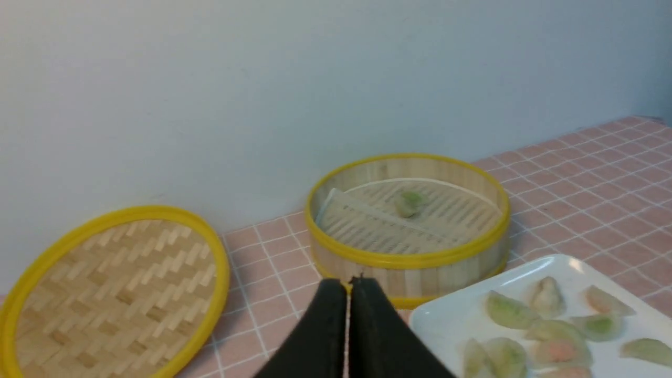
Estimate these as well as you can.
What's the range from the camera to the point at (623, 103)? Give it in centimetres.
92.2
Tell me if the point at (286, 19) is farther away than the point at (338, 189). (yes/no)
no
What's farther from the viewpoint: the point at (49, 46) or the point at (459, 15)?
point at (459, 15)
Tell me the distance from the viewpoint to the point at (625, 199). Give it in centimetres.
69.5
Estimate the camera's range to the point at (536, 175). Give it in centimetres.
78.0
